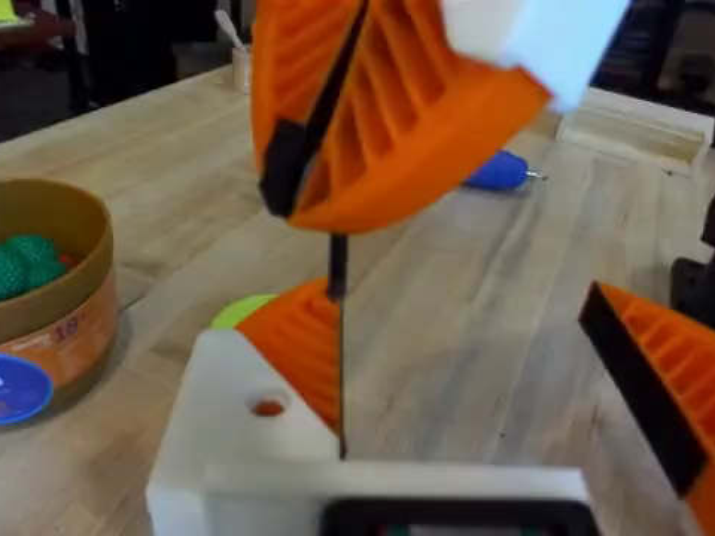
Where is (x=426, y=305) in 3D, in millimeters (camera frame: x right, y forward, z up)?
(58, 462, -32)

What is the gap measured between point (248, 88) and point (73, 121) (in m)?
0.25

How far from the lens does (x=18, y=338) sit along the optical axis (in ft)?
0.91

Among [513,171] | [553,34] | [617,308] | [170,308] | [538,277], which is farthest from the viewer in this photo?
[513,171]

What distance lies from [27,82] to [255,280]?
332.8 cm

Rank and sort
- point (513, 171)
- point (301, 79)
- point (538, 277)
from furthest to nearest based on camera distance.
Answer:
point (513, 171) > point (538, 277) > point (301, 79)

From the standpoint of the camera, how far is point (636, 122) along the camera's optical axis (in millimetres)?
790

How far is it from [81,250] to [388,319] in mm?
234

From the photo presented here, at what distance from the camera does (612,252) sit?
572mm

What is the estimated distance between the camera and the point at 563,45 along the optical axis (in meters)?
0.10

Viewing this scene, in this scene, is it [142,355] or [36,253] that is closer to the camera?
[36,253]

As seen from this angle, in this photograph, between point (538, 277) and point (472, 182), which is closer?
point (538, 277)

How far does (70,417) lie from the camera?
32.9 centimetres

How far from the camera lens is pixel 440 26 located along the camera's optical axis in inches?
4.02

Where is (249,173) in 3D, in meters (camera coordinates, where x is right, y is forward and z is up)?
(-0.123, 0.615, 0.108)

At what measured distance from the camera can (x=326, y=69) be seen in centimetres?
12.8

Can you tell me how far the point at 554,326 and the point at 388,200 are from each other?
0.39 metres

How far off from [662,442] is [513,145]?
2.281ft

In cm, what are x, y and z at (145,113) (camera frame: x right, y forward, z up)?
(-28.5, 71.9, 20.7)

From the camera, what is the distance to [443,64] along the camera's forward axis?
0.329 ft

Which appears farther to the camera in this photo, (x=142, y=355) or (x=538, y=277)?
(x=538, y=277)

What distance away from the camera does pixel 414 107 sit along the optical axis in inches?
4.14

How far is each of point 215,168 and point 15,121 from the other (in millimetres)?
2582
